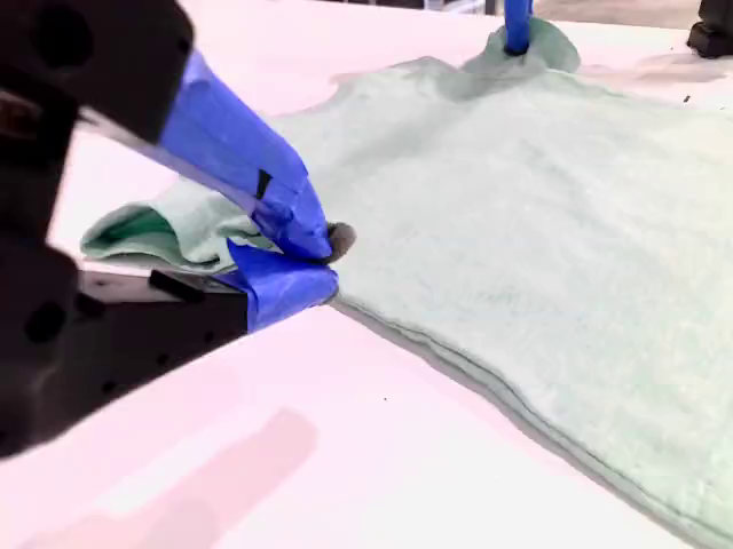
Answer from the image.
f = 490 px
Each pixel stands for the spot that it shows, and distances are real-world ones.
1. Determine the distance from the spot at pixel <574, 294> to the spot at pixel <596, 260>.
around 0.9 in
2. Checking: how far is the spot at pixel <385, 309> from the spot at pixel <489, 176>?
around 4.2 in
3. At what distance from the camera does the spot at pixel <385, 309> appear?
around 6.6 in
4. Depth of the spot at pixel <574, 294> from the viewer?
around 6.7 in
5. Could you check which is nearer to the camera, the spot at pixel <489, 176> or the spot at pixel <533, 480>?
the spot at pixel <533, 480>
